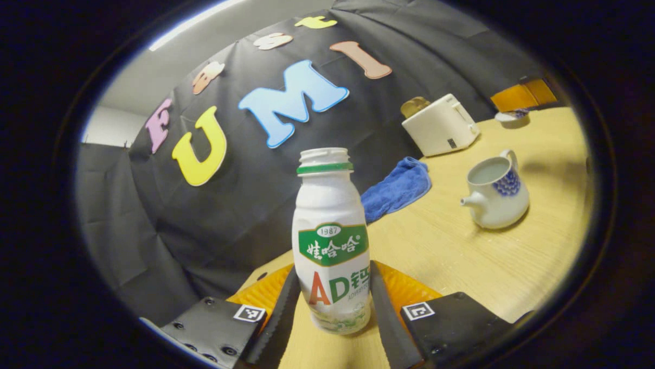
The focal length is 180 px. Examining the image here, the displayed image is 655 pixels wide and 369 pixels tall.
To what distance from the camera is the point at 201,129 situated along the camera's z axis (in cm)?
53.5

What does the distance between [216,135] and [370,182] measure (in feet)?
1.975

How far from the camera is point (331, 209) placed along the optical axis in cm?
9.8

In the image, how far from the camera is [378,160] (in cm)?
54.2

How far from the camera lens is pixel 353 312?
0.094 metres

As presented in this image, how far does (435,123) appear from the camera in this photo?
0.391m

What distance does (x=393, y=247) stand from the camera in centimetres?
25.9

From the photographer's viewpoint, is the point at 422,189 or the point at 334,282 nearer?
the point at 334,282

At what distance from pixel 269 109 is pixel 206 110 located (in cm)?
31.2

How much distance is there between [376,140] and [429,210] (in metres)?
0.337

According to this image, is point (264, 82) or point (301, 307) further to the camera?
point (264, 82)

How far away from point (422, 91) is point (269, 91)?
0.595 meters

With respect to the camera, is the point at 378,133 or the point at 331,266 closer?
the point at 331,266

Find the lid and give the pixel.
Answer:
(511,116)

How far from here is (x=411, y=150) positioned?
53.6 cm

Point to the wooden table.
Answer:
[470, 262]

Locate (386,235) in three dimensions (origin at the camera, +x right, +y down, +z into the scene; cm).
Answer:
(11.6, 11.4, 30.9)

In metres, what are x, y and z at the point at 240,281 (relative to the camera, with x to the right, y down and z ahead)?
(-0.399, 0.498, 0.587)

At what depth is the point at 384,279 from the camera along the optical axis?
0.321 feet
